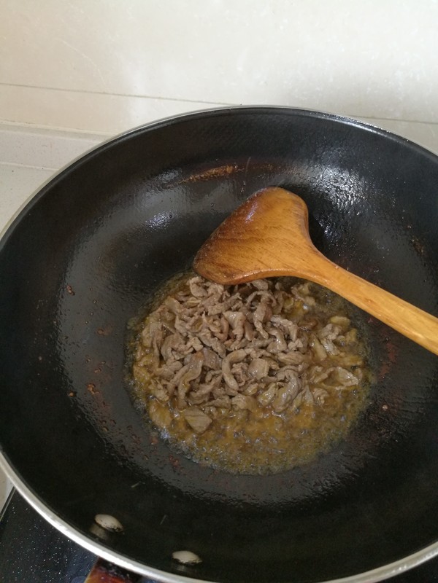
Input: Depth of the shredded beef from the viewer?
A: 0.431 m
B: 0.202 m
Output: A: 0.431 m
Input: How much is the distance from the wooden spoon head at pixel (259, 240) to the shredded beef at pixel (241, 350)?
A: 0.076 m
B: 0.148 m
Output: A: 0.076 m
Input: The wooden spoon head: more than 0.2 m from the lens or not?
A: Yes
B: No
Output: A: Yes
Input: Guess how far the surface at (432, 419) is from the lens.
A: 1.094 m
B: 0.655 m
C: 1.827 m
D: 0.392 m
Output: D: 0.392 m
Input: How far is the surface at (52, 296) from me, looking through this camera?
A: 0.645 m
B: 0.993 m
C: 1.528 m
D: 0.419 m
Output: D: 0.419 m
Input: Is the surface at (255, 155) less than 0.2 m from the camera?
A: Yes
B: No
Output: B: No
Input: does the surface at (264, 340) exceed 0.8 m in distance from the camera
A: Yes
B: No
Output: B: No
